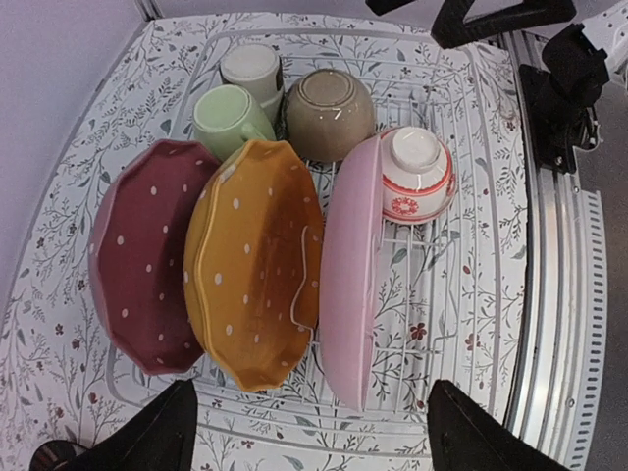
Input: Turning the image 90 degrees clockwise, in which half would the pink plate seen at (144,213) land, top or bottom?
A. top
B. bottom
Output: A. top
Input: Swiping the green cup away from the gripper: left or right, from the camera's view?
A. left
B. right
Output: A. left
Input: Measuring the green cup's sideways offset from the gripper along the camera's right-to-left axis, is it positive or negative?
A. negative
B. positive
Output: B. positive
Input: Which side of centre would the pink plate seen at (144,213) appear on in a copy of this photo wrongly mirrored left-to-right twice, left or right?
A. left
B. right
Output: A. left
